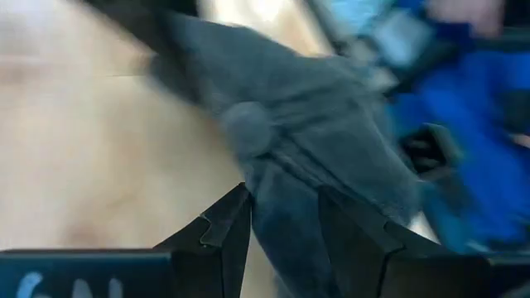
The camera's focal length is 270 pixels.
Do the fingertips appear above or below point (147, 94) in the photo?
below
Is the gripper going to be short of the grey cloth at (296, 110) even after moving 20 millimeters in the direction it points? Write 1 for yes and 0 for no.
0
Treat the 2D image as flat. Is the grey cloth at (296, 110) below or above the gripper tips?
above
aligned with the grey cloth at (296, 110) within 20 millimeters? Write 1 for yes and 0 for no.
0
